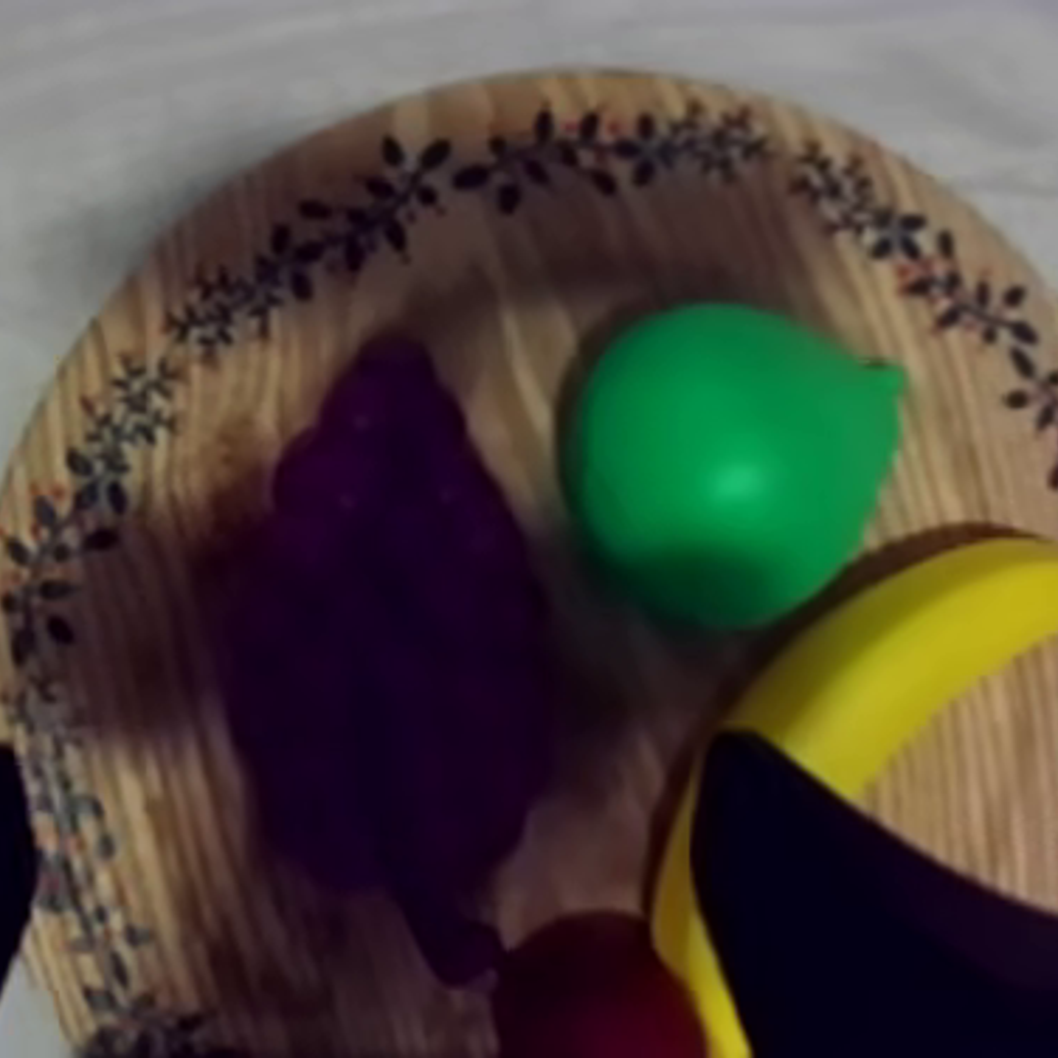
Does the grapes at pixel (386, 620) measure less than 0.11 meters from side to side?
yes
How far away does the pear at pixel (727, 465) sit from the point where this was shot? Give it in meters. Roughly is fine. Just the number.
0.19
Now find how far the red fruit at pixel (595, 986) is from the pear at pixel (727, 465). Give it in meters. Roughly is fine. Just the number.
0.11
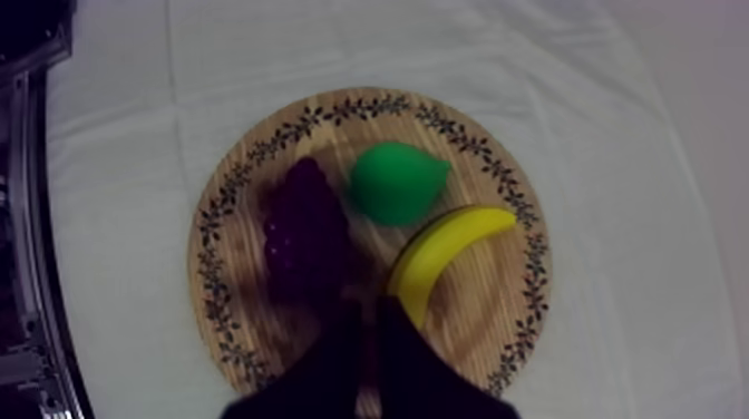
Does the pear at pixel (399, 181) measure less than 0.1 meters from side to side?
yes
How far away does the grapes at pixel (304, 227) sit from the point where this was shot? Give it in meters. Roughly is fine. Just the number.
0.30
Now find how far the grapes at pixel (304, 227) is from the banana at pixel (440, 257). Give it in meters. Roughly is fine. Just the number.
0.10
